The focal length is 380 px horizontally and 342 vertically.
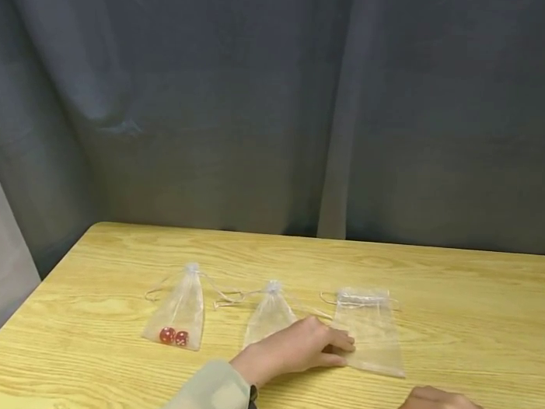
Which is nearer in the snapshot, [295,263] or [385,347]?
[385,347]

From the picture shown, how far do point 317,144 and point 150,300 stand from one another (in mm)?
405

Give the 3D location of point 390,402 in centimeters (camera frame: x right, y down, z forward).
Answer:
(14.2, 26.8, 48.4)

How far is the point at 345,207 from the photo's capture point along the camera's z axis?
0.722m

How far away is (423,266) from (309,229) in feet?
0.777

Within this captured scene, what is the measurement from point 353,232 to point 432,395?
1.275 ft

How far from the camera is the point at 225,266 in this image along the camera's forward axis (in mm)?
693

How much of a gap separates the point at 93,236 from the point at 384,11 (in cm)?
68.2

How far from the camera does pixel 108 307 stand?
0.611m

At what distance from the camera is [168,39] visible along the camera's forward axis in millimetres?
520

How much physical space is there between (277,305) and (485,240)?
0.454 m

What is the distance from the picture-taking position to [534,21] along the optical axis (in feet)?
1.635

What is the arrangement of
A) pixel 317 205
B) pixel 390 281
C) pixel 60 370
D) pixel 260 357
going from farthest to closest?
pixel 317 205 > pixel 390 281 > pixel 60 370 > pixel 260 357

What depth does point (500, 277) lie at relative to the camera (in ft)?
2.234

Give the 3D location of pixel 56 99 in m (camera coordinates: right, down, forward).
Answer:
(-0.348, -0.188, 0.590)

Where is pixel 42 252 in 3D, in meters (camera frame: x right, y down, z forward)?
(-0.426, 0.098, 0.689)

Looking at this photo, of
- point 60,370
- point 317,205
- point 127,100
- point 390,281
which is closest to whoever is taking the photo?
point 60,370

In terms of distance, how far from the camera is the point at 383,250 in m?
0.749

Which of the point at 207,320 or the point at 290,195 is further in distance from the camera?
the point at 290,195

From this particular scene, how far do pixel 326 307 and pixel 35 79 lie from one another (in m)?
0.594

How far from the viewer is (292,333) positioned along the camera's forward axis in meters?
0.482

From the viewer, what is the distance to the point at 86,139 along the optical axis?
2.111 feet

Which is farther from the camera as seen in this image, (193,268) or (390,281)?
(390,281)
